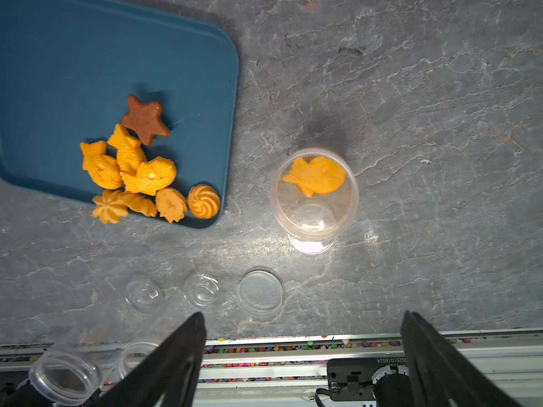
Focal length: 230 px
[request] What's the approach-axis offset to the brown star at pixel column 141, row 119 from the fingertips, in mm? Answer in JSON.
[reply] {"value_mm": 204}
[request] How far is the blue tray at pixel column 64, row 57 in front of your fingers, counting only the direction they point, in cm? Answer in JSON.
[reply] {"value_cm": 23.8}
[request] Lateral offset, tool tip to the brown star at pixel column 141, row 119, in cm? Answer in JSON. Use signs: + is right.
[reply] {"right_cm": -18.6}
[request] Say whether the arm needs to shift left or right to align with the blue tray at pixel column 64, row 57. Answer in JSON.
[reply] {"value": "left"}
